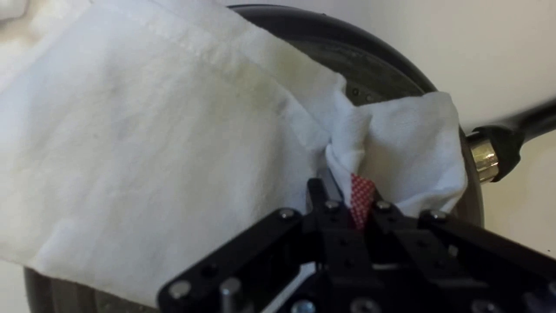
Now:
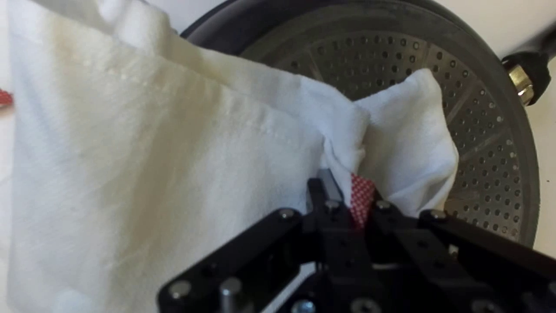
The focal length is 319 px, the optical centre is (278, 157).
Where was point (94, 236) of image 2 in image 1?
out of view
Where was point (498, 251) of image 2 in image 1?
on the gripper
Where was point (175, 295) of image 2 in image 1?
on the gripper
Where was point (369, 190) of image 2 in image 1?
on the gripper
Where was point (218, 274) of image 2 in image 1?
on the gripper
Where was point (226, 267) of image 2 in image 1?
on the gripper
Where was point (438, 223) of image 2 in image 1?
on the gripper
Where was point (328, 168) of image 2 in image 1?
moved
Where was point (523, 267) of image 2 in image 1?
on the gripper
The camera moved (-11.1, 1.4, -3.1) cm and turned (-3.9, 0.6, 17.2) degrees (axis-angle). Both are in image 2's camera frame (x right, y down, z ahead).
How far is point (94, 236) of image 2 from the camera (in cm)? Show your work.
Match in image 1: out of view, so can't triangulate
Depth ≈ 14.9 cm
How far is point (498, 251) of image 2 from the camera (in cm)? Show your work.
Match in image 1: it moves with the camera, so can't triangulate
Depth ≈ 10.4 cm
